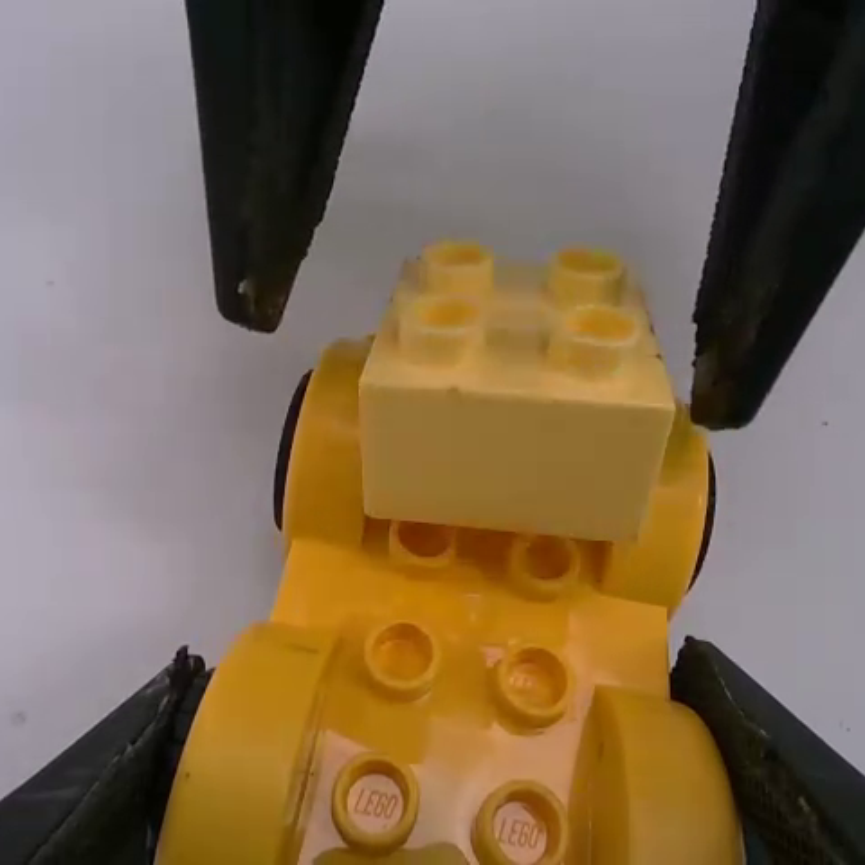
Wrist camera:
Looking through the camera, which side of the pale-yellow studded brick at pixel <514, 444> does the studs not sit on, left or right? right
After a 180-degree roll of the camera about its lens axis, is the studs pictured to the left or right of the pale-yellow studded brick at pixel <514, 444>? right
Which of the yellow Duplo-style chassis or the pale-yellow studded brick at pixel <514, 444> has the larger y coordinate if y increases upward in the image? the pale-yellow studded brick
